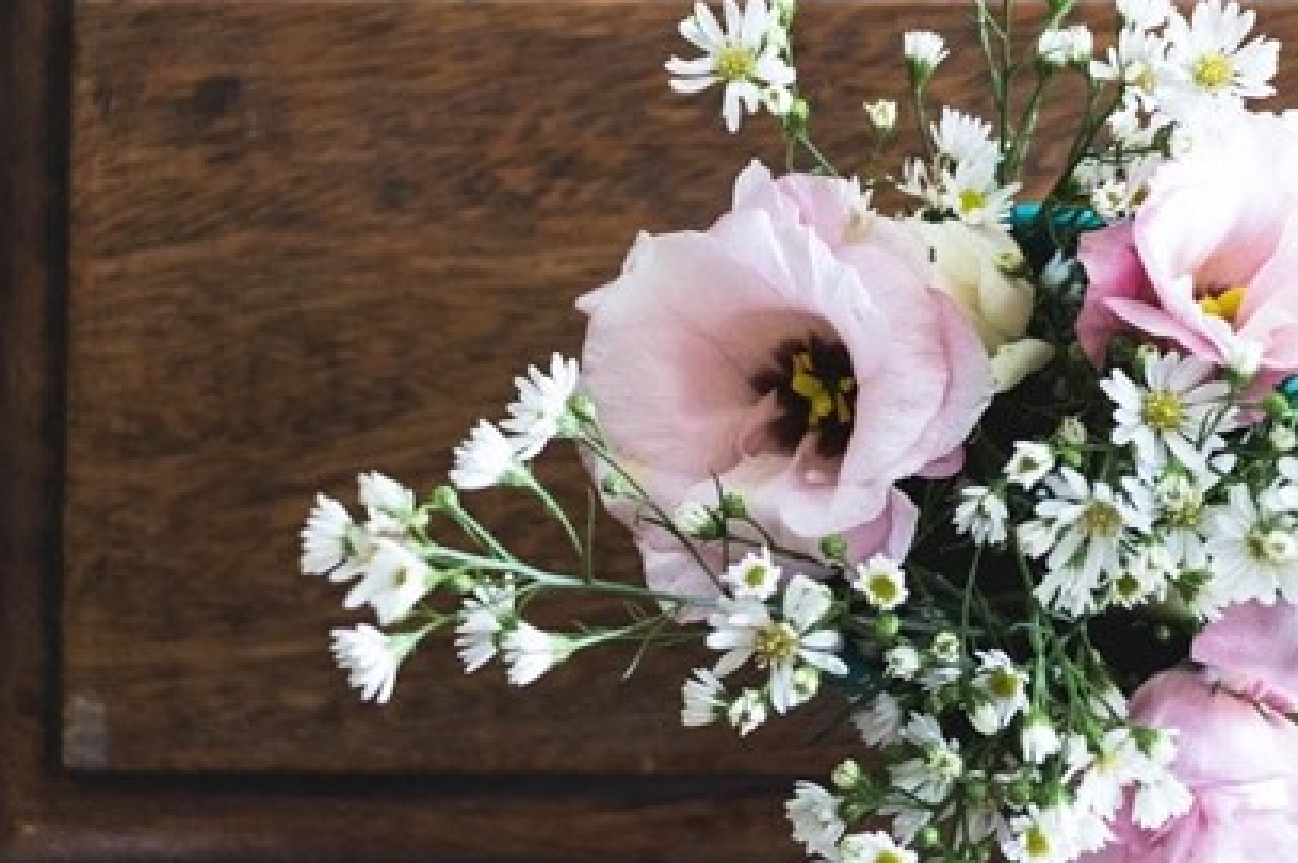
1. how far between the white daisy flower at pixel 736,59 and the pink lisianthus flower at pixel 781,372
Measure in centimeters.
About 6.1 centimeters apart.
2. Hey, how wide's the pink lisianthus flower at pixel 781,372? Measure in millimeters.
That'd be about 76 millimeters.
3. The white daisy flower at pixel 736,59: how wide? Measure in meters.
Best guess: 0.026 meters.
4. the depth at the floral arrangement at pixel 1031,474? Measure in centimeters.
57.9 centimeters, roughly.
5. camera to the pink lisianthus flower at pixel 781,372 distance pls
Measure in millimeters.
About 607 millimeters from the camera.
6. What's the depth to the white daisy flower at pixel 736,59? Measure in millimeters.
That's 605 millimeters.
